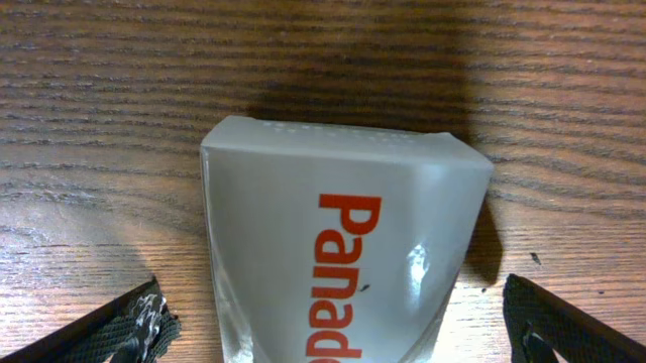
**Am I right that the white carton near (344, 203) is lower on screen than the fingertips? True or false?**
False

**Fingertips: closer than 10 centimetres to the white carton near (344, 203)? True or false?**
True

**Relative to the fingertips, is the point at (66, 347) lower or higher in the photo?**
Lower

